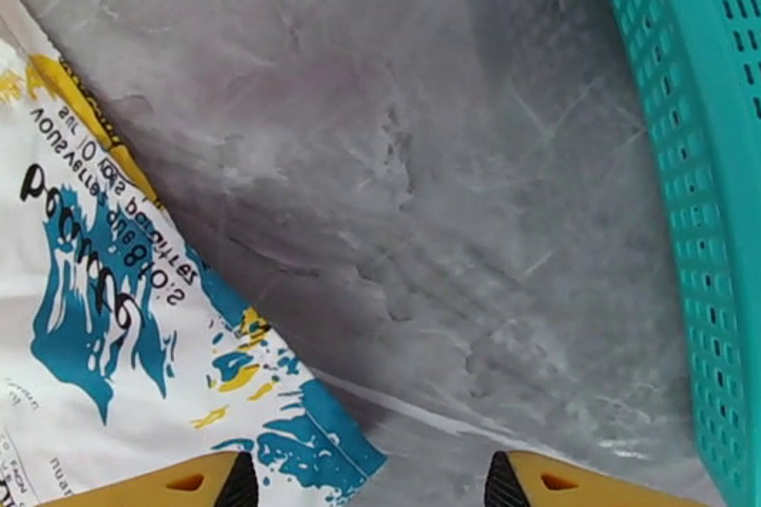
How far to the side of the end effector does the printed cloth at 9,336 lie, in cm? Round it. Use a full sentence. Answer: The left/right gap between the gripper fingers and the printed cloth at 9,336 measures 14cm to the left.
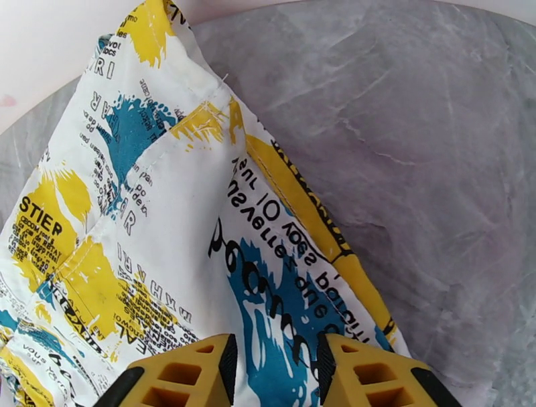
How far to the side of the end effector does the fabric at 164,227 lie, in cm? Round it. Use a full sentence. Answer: The left/right gap between the gripper fingers and the fabric at 164,227 measures 4cm to the left.
